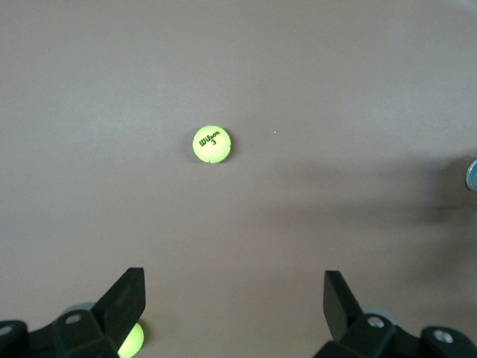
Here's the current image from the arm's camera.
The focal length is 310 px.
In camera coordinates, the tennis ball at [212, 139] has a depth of fifty-three centimetres.
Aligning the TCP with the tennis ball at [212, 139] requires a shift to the left.
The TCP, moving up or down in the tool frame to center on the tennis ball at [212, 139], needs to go nine centimetres up.
